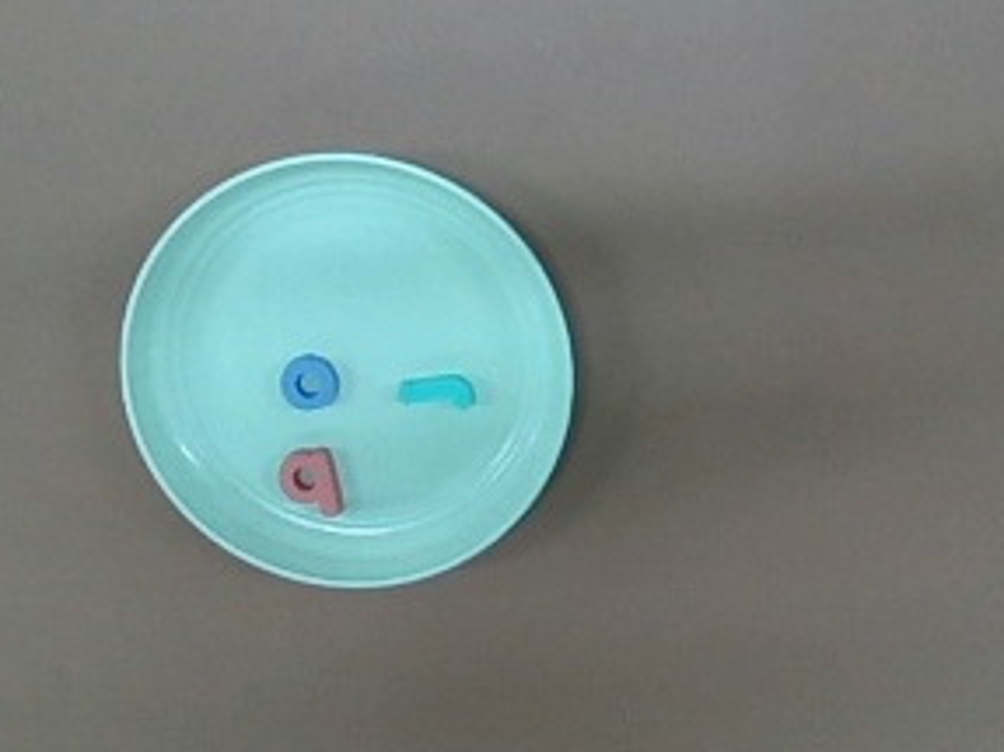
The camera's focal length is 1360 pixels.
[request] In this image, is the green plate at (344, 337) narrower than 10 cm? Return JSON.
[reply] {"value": false}
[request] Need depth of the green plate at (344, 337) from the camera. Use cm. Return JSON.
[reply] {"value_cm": 60.9}
